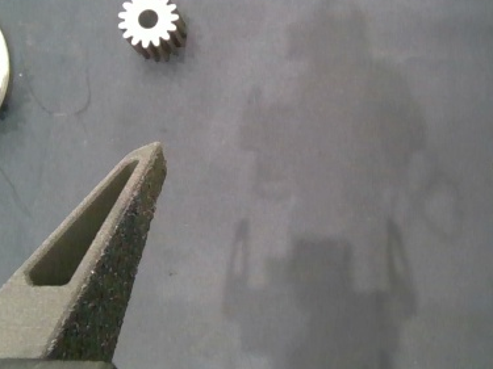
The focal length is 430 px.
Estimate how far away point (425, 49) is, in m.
0.319
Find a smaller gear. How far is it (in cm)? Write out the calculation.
Location: (150, 24)
Endpoints: (132, 45), (174, 4)
Size in the image = sqrt((174 - 132)^2 + (45 - 4)^2) = 59 px
True size ≈ 4.2 cm
Distance from the camera = focal length * true size / size in the image = 430 * 4.2 / 59 = 30.6 cm
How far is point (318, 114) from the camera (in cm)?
31.4
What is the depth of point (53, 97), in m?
0.319
